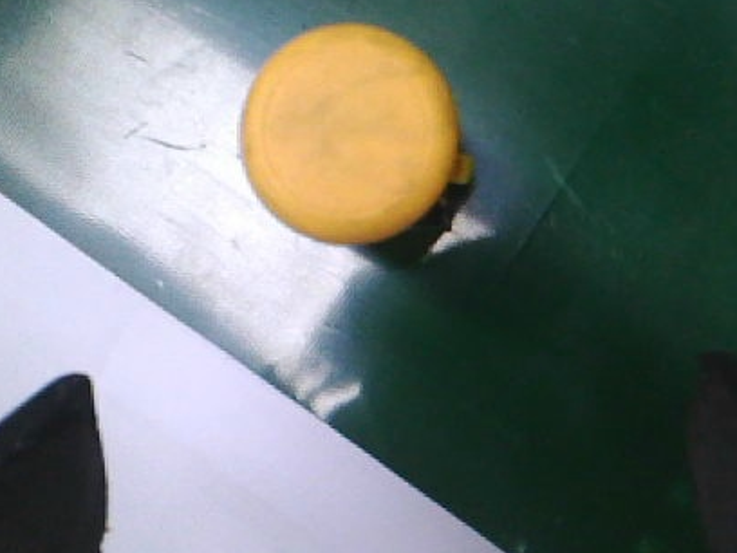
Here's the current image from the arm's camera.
What's the grasp width for the yellow button? -> Maybe 3.3 cm.
